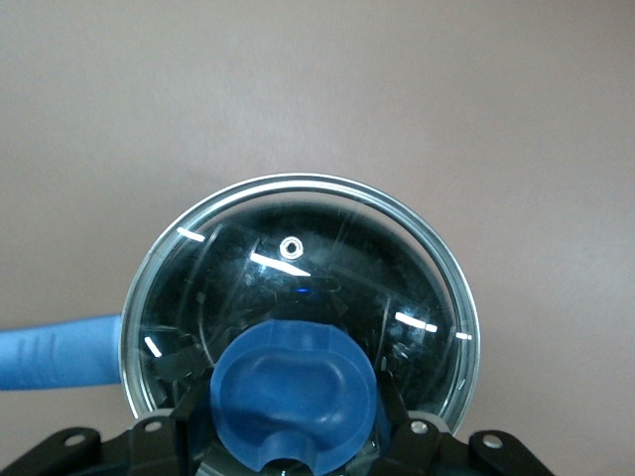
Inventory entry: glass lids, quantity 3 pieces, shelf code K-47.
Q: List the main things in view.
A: pan with a glass lid, black gripper, plain surface
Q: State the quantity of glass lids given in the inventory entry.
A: The entry lists a quantity of 3 pieces.
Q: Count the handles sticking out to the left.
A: one
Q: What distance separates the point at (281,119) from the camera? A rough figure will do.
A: 27 centimetres
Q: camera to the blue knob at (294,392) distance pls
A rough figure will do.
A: 14 centimetres
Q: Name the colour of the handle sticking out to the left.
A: blue
